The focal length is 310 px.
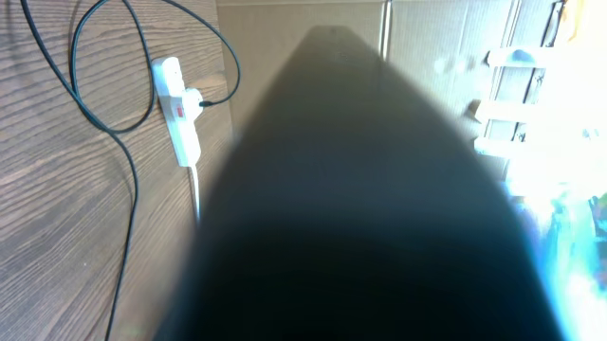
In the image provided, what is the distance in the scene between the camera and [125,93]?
448 mm

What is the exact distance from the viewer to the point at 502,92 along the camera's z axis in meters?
0.834

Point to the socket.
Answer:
[179, 109]

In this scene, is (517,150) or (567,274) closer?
(517,150)

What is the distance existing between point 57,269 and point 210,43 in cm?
58.6

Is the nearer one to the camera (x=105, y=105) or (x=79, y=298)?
(x=79, y=298)

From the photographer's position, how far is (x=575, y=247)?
1056 mm

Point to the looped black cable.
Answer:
(132,163)

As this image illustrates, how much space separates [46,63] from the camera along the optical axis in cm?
32.5

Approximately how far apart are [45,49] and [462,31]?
849 mm

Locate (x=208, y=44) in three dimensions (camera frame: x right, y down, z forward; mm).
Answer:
(-232, -306, 738)

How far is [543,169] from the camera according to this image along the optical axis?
3.047 ft

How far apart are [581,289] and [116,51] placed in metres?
1.596

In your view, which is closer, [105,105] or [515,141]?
[105,105]

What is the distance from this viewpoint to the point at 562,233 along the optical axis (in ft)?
3.386

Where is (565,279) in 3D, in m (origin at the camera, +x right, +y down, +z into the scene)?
(0.961, 0.400, 1.121)

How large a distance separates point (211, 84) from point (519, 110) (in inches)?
32.87

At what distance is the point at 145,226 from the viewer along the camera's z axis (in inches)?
19.73

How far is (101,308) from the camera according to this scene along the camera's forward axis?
405 millimetres
